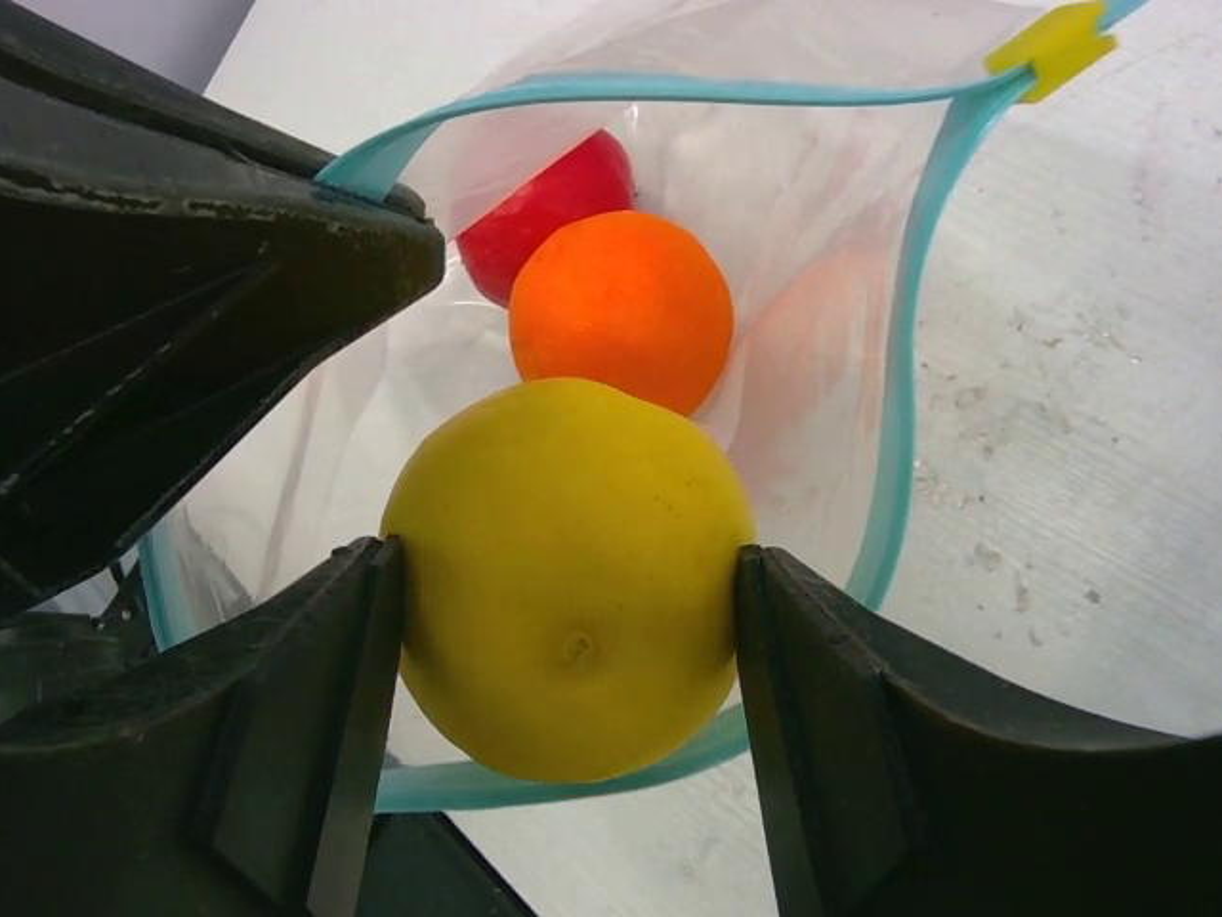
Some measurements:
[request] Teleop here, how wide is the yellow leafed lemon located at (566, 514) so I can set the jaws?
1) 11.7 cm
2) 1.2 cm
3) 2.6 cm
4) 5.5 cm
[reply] 4)
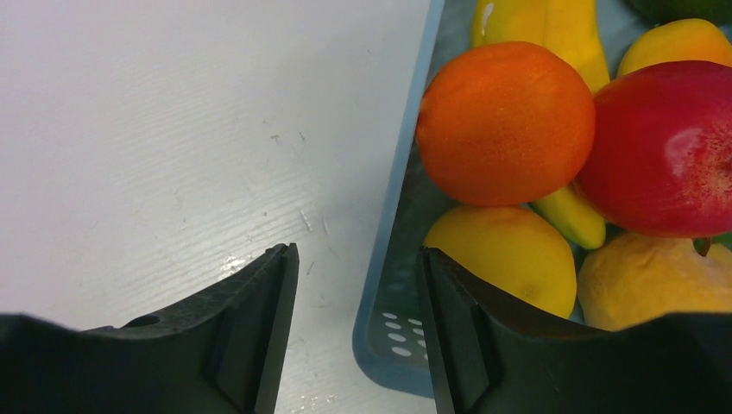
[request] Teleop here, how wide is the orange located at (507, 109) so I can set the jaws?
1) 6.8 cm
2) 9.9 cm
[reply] 1)
